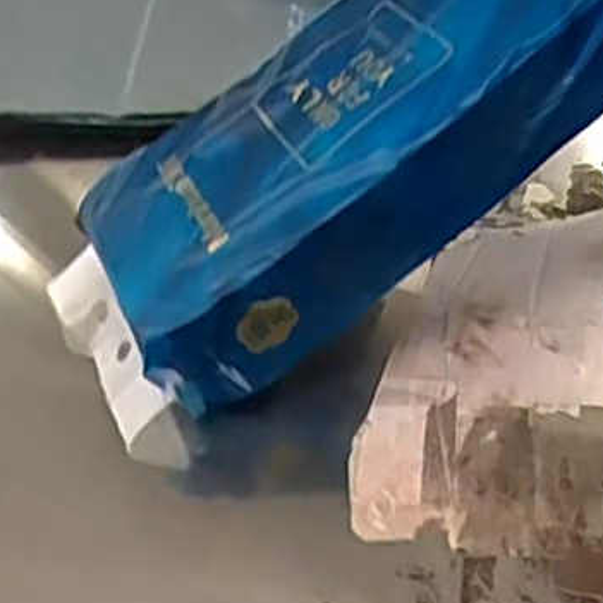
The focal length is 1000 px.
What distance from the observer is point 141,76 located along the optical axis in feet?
4.321

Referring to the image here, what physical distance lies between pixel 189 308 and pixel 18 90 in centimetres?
77.6

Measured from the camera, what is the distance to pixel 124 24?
4.155 feet

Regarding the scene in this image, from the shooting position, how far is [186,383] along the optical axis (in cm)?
76.7

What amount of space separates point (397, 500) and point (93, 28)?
0.808m

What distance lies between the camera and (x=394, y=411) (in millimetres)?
812

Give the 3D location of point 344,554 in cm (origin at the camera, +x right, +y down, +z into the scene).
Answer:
(3.1, 18.0, 72.5)

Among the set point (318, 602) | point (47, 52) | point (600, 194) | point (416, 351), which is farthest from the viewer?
point (47, 52)

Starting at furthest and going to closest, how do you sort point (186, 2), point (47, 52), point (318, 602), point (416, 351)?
point (47, 52) > point (186, 2) > point (416, 351) > point (318, 602)

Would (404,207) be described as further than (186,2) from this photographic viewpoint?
No

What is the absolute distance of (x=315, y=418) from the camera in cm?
84.4

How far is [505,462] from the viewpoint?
0.768 m

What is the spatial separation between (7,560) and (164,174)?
0.317m

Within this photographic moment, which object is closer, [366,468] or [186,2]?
[366,468]

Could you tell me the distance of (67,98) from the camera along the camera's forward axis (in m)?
1.377

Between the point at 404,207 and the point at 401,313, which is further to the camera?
the point at 401,313

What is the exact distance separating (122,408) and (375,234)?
24.0cm

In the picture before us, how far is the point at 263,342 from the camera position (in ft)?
2.523

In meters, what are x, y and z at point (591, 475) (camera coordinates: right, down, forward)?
(0.223, 0.133, 0.766)

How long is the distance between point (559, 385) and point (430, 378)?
0.119 m

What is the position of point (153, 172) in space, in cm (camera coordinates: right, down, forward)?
(-12.2, -10.7, 83.7)

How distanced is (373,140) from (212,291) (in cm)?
16.4

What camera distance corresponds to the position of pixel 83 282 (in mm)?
865
